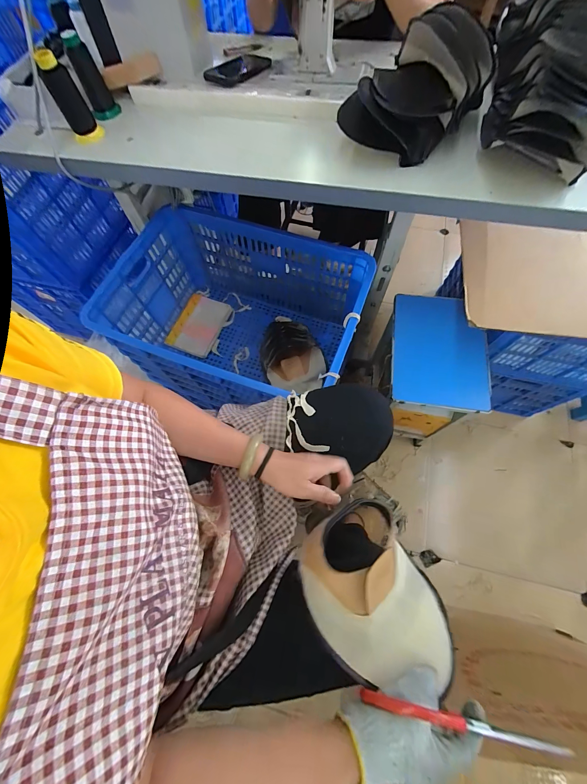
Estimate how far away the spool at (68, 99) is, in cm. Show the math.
Edge pixels: (37, 47), (93, 140)
Real span: about 21.6 cm
Span in the image = sqrt((93 - 37)^2 + (140 - 47)^2) = 109 px
Focal length: about 290 px
Distance = focal length * real span / span in the image = 290 * 21.6 / 109 = 57.5 cm
